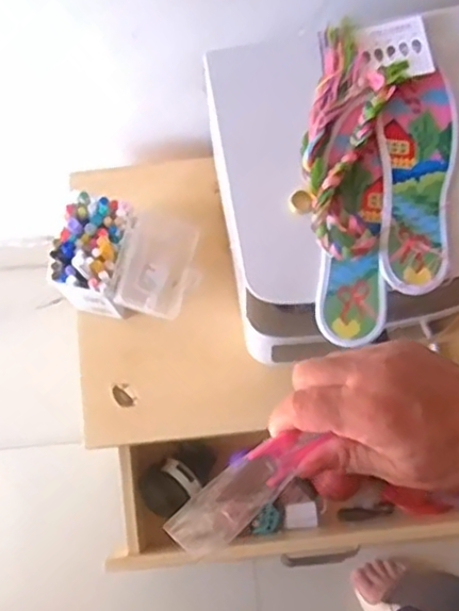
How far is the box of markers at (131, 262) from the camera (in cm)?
82.5
